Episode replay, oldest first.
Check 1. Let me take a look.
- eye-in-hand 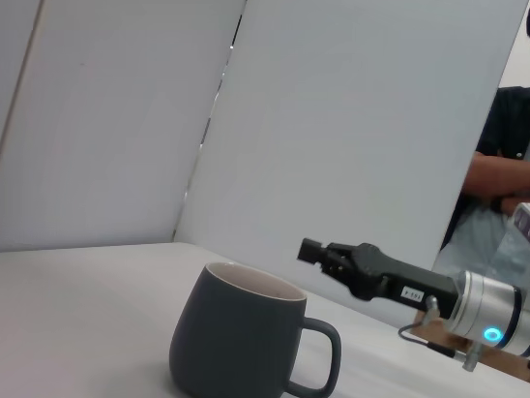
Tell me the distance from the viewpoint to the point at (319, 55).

Estimated at 88.6 cm.

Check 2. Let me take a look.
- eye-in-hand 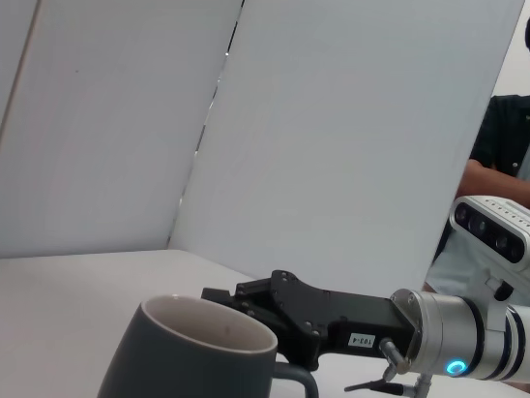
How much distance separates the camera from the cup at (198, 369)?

Around 27.9 cm.

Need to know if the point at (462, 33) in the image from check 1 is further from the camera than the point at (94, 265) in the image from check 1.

yes

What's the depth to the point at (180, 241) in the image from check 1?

About 96.6 cm from the camera.

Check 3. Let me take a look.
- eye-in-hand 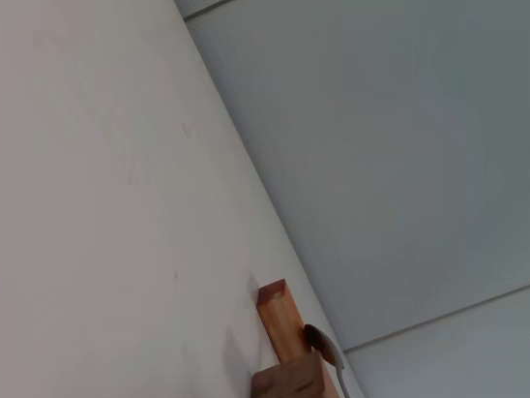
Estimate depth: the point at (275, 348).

30.1 cm or so.

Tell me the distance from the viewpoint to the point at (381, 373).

71.3 cm or so.

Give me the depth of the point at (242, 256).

Its depth is about 32.7 cm.

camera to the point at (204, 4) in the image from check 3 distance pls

Estimated at 50.4 cm.

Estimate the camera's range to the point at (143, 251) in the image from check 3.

Close to 17.7 cm.

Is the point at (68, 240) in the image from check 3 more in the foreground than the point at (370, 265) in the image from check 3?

yes

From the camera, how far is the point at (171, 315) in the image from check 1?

Close to 58.7 cm.

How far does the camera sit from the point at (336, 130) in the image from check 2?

Approximately 87.4 cm.

